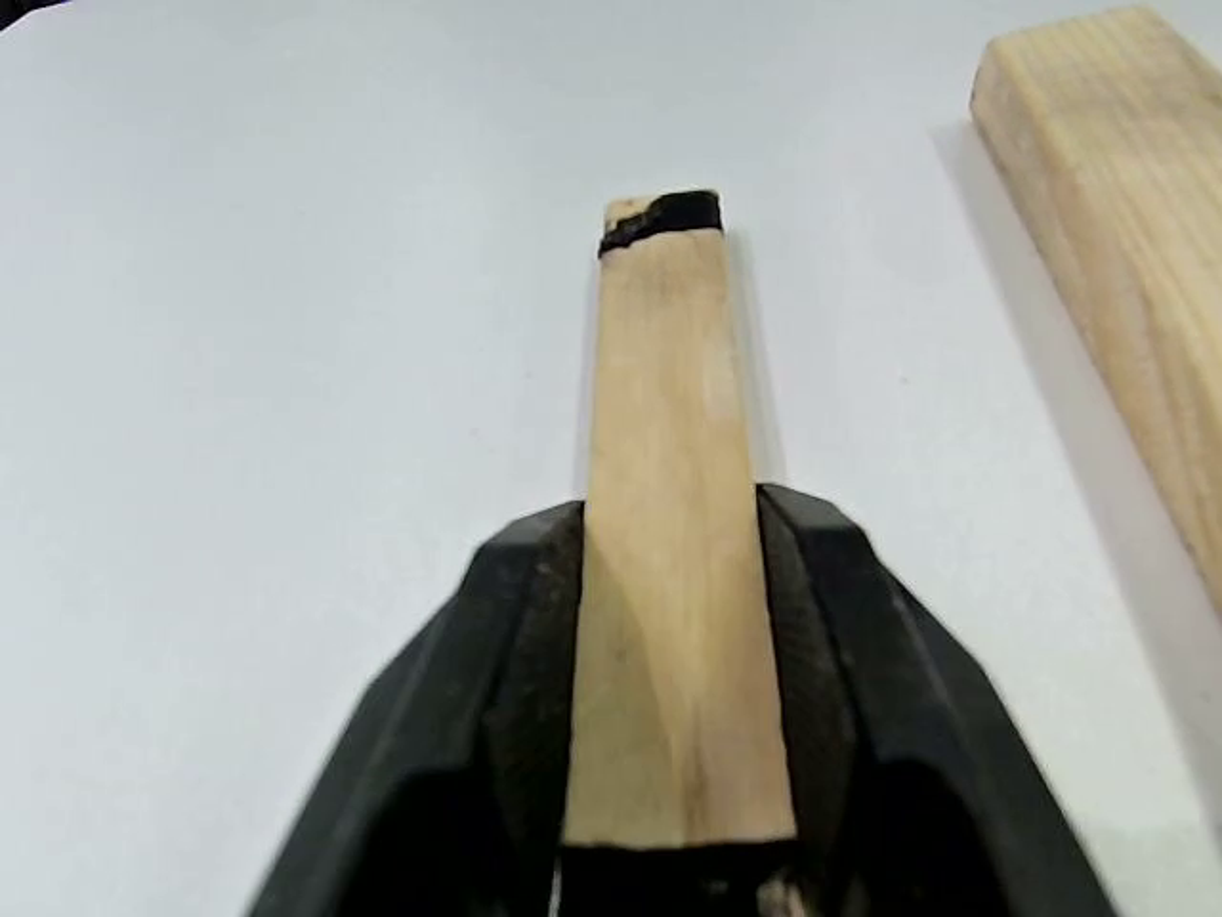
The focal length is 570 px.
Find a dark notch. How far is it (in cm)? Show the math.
Location: (680, 211)
Edges: (605, 232), (719, 206)
Size in pixels = √((719 − 605)² + (232 − 206)²) = 117 px
Real size ≈ 2.6 cm
Depth = focal length × real size ÷ size in pixels = 570 × 2.6 ÷ 117 = 12.7 cm
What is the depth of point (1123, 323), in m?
0.107
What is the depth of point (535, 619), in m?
0.070
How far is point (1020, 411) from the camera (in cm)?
11.5
